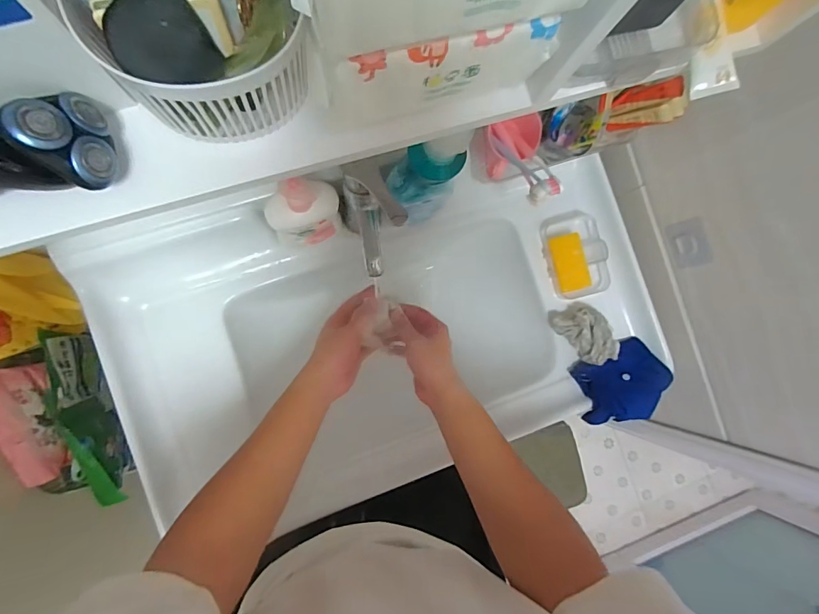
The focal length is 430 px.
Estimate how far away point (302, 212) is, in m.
0.547
